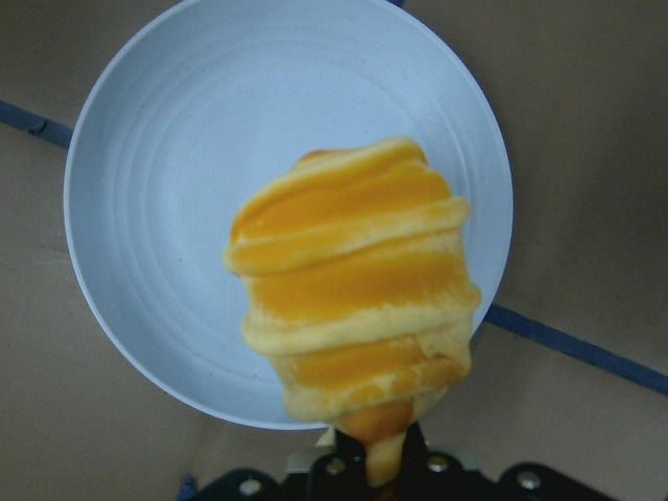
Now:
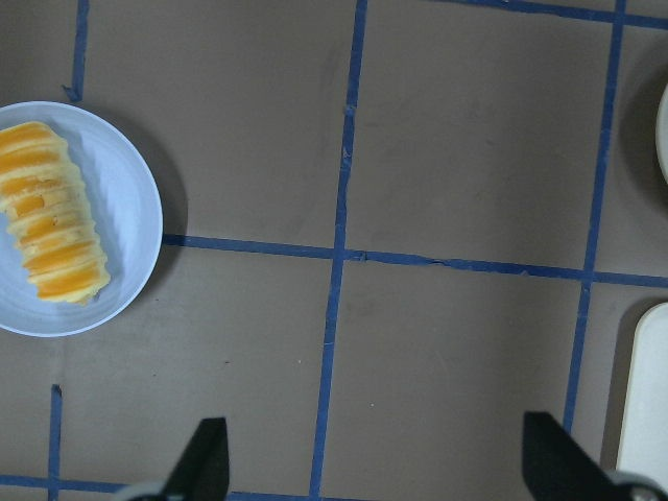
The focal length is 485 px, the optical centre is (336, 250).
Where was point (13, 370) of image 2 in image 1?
[126, 430]
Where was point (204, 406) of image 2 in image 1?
out of view
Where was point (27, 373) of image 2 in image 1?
[148, 442]
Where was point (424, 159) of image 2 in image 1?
out of view
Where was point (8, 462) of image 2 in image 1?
out of view
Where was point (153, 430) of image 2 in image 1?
out of view
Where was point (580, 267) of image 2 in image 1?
out of view
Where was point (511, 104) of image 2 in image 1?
out of view
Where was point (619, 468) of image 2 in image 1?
out of view
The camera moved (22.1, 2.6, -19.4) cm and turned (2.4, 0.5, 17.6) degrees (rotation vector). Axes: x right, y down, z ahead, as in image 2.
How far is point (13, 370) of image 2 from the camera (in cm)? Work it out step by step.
Same point in image 1: (126, 430)
Lens distortion: small
Without the rotation = (126, 430) rotated by (-2.4, -0.5, -17.6) degrees = (186, 511)
Parallax in x = 186 - 13 = 173 px
Pixels from centre = 186 - 336 = -150 px
Depth = (focal length × move right - pixels from centre × move ahead) / parallax = (485 × 22.1 - (-150) × (-19.4)) / 173 = (10718.5 - 2910) / 173 = 7808.5 / 173 = 45.1 cm
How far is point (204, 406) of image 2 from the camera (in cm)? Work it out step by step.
Same point in image 1: out of view, so can't triangulate
Estimated depth ≈ 45.7 cm
